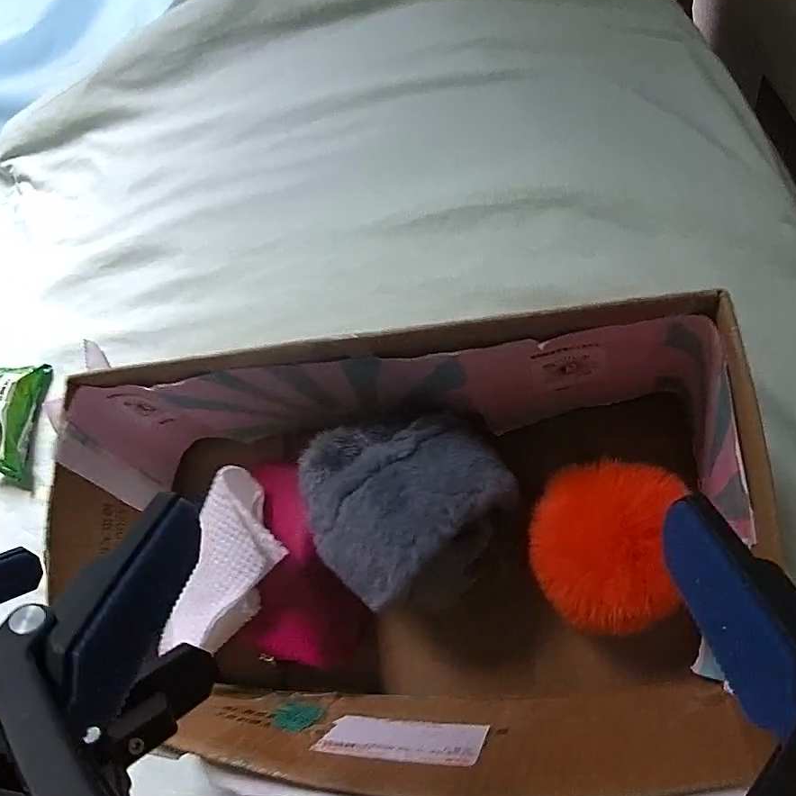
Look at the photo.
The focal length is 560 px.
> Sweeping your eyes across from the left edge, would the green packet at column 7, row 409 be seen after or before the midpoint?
before
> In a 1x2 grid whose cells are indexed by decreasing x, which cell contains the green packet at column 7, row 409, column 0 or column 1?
column 1
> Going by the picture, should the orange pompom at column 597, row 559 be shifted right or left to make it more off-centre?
right
